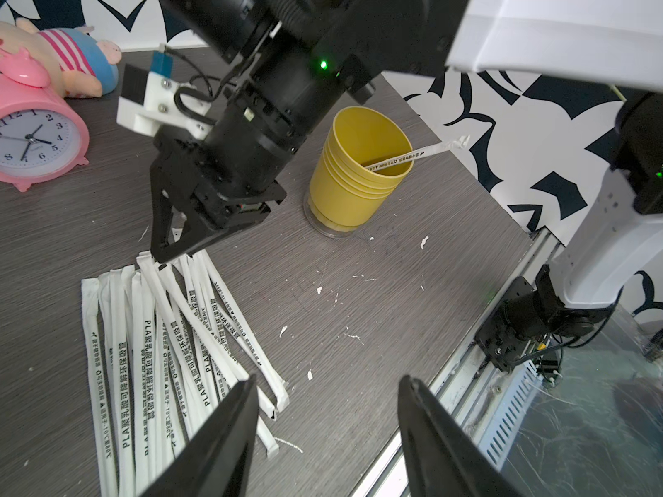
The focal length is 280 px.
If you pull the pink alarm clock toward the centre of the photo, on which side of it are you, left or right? right
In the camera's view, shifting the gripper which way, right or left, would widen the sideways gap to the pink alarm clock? right
